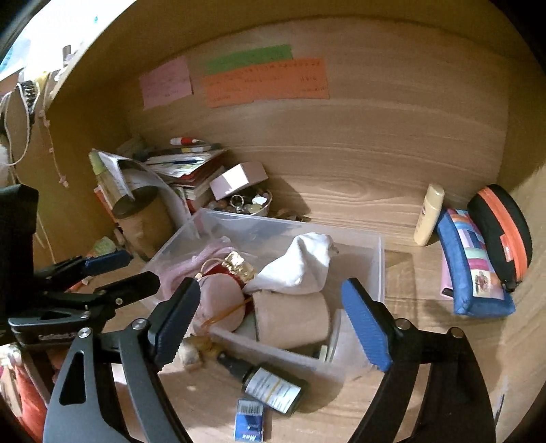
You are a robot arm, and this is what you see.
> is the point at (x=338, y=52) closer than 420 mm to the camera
yes
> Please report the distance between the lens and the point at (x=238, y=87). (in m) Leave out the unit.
0.287
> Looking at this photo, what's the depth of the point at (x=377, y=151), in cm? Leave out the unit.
27.8
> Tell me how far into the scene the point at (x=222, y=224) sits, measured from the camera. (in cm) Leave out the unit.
31.1
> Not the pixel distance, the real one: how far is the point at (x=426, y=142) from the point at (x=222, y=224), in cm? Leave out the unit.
34.1
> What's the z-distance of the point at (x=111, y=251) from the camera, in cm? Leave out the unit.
35.5
